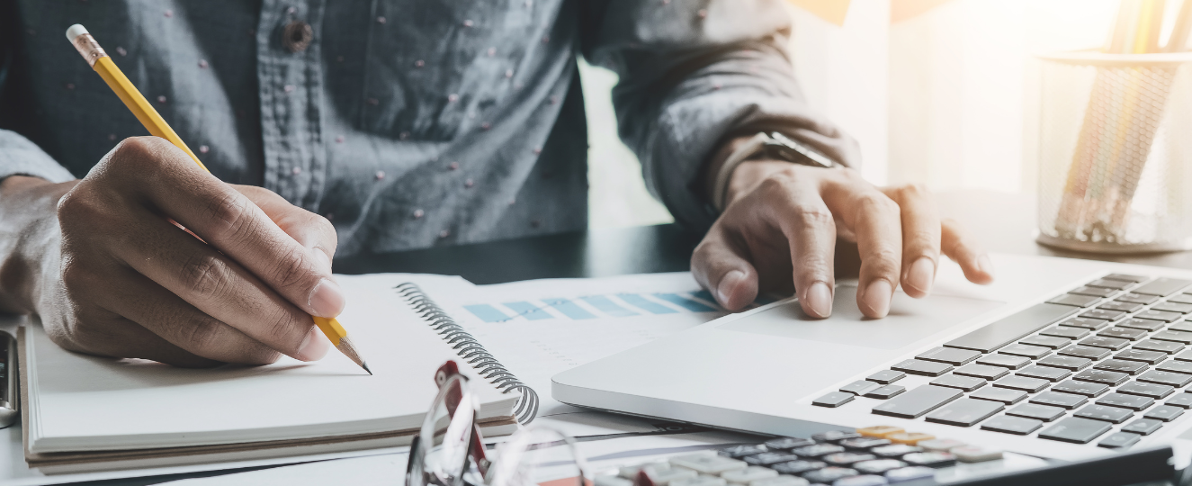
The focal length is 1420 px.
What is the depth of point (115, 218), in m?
0.50
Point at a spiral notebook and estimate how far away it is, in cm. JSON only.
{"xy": [263, 396], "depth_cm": 47.8}
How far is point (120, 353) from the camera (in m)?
0.52
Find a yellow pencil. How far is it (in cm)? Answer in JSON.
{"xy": [169, 133], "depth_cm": 54.2}
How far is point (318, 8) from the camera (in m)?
0.77
